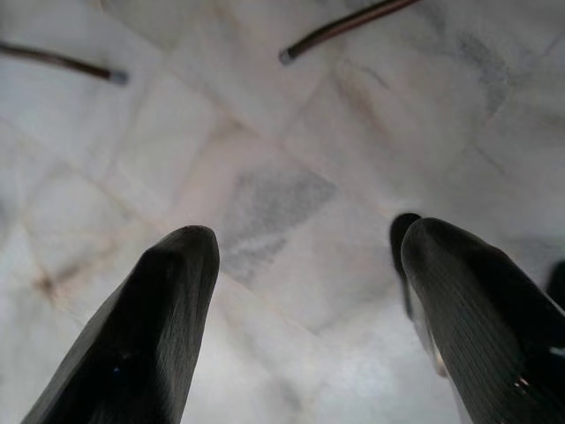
**Please tell me the depth of the point at (286, 325) as seen from the camera. Give it in mm.**
646 mm.

**Estimate the distance between the camera and the point at (281, 195). Give it in mm.**
651 mm.

**Could you work out the distance between the point at (484, 165) and the point at (481, 245)? Give it in mm.**
616 mm.

**Is the distance from the camera to the point at (229, 396) smaller than the distance from the camera to the point at (71, 97)? Return a boolean.**
True

**what depth is the point at (484, 165) at
Give it in mm.**
610 mm.

**Need the farther of the point at (481, 245) and the point at (18, 354) from the camera.**
The point at (18, 354).

